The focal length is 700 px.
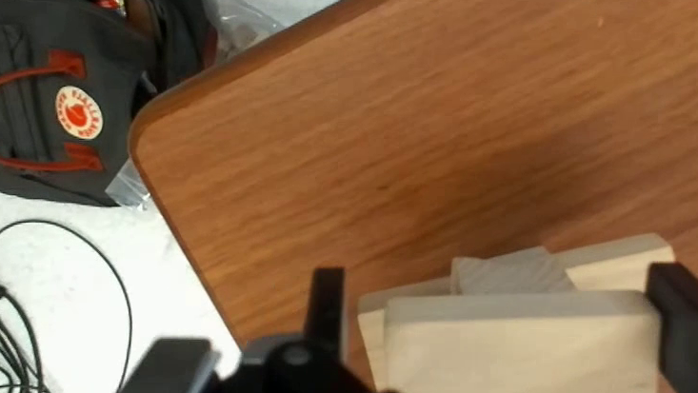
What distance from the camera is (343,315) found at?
0.442ft

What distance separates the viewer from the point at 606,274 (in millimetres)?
179

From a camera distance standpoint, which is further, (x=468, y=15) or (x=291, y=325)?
(x=291, y=325)

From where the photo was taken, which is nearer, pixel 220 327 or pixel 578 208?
pixel 578 208

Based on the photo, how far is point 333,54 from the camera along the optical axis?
0.221 meters

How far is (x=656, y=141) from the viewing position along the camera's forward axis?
0.707ft

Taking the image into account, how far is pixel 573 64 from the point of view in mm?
214

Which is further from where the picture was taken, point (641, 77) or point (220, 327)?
point (220, 327)

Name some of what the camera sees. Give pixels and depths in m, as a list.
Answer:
- backpack (32,81): 0.787 m

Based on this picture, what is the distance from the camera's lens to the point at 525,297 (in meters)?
0.156

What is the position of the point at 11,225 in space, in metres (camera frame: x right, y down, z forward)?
(-0.468, 0.041, 0.997)

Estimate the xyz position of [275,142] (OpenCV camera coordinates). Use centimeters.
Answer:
(-2.4, -1.8, 22.9)

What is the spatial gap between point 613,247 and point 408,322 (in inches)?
2.82

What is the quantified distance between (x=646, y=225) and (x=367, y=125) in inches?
3.78

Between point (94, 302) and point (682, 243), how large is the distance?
0.930 meters

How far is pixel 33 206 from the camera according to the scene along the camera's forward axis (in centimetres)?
98.6

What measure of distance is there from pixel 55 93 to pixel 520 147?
2.262 ft

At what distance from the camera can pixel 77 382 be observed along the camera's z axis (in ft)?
3.440
